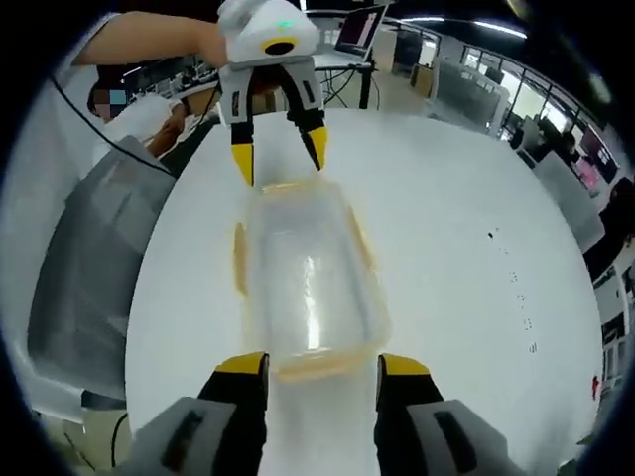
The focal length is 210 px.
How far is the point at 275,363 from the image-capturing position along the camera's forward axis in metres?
0.192

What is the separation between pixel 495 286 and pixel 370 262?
0.677 ft

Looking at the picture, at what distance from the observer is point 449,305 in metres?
0.218

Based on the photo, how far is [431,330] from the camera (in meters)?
0.204

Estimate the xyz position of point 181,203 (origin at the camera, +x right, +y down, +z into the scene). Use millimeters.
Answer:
(-257, -93, 319)

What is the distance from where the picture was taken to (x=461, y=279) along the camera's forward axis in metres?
0.236

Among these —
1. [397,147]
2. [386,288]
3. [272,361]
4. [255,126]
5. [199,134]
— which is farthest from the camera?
[199,134]

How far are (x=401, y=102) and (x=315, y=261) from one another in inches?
141.87

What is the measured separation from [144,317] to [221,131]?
51.7 cm

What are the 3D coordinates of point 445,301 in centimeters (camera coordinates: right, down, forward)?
(15.8, 6.1, 22.1)

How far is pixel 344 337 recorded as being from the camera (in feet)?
0.675

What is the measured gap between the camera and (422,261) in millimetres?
252

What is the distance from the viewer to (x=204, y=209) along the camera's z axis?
30.7 centimetres

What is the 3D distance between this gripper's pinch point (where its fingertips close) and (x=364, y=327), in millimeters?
94

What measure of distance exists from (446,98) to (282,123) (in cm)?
101.2

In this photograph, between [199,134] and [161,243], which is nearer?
[161,243]

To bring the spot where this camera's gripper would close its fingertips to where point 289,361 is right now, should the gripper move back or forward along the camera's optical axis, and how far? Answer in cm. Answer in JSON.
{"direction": "forward", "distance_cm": 6.5}

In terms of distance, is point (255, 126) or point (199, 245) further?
point (255, 126)

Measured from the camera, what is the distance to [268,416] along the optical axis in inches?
6.28

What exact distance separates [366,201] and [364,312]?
0.170 metres

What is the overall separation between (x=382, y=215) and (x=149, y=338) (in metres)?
0.376

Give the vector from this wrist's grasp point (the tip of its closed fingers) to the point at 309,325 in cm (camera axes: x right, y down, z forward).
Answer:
(-2.2, 2.2, 8.5)

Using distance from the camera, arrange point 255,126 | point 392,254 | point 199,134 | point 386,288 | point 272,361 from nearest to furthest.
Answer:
point 272,361 < point 386,288 < point 392,254 < point 255,126 < point 199,134

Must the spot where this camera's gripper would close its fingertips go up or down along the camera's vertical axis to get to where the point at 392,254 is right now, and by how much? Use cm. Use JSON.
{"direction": "up", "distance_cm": 5.4}

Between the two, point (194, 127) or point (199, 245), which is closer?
point (199, 245)

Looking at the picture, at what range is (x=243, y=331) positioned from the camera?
209 millimetres

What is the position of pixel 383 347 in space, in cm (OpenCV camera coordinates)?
(6.8, 10.0, 19.8)
